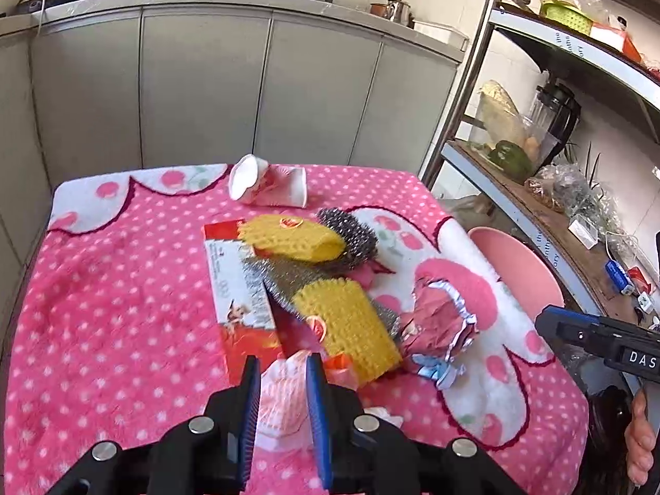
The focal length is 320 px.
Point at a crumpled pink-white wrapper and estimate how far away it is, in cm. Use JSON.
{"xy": [282, 397], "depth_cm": 16.1}
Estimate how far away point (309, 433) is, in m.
0.166
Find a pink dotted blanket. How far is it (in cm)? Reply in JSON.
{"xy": [121, 305], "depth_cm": 23.7}
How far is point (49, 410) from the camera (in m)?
0.162
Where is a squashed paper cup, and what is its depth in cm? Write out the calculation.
Pixel: (269, 185)
Endpoints: (228, 176), (307, 186)
Size in pixels = sqrt((307 - 228)^2 + (186 - 176)^2) = 80 px
True size: about 9.1 cm
Depth = focal length * true size / size in pixels = 320 * 9.1 / 80 = 36.4 cm
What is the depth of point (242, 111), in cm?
95.8
